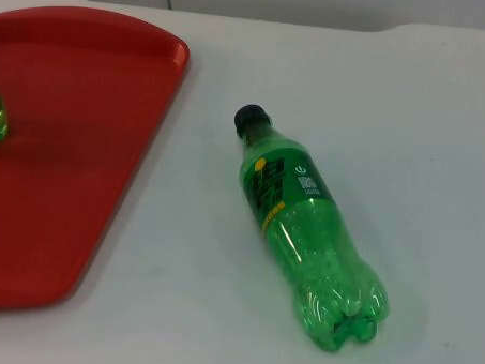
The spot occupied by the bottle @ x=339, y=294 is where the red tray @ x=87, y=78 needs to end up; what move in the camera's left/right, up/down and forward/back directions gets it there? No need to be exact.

239 mm right / 209 mm down / 227 mm back.

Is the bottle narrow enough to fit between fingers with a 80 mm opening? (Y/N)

Y.

